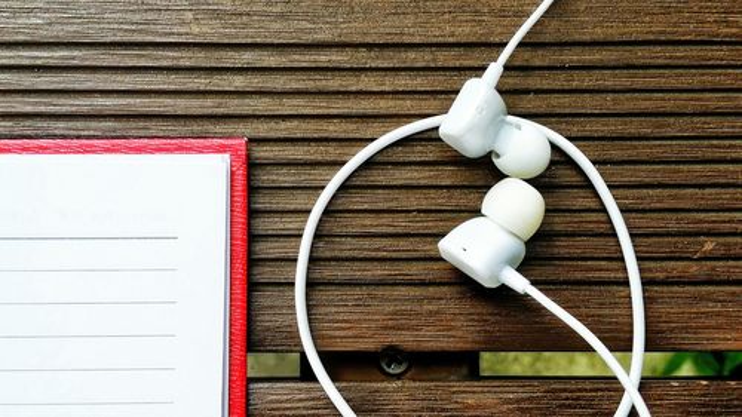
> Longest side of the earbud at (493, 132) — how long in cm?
2.4 centimeters
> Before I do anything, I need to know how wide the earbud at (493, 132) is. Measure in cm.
1.2 centimeters
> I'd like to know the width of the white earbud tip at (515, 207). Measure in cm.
1.3 centimeters
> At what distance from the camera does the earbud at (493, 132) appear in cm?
31.3 centimeters
